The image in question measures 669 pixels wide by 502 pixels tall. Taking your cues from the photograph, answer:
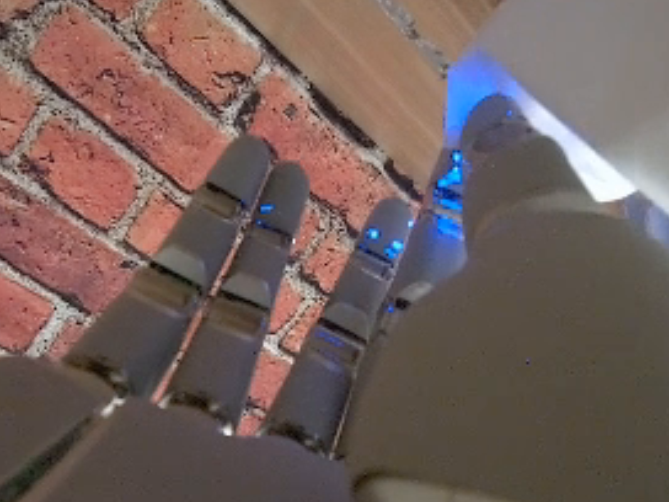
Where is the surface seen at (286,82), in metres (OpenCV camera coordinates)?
(-0.043, -0.136, 0.501)

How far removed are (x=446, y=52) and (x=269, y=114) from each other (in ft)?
0.93

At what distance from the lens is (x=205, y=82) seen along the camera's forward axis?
47.9cm

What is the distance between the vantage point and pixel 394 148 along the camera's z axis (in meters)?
0.49

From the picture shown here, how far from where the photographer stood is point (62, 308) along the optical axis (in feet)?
1.61

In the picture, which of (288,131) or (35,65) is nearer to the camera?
(35,65)

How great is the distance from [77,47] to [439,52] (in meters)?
0.32

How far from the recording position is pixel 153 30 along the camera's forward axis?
0.46m

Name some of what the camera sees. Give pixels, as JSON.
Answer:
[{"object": "block", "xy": [466, 111]}]

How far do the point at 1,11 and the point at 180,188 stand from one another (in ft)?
0.57

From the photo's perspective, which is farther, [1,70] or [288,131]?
[288,131]

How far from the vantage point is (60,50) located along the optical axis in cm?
43.9

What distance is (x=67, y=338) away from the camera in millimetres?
500

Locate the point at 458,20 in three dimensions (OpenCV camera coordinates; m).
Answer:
(0.046, -0.078, 0.212)

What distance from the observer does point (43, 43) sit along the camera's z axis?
0.43 m

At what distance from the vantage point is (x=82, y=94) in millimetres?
452

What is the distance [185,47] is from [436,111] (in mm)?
247

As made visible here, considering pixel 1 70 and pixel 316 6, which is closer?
pixel 316 6
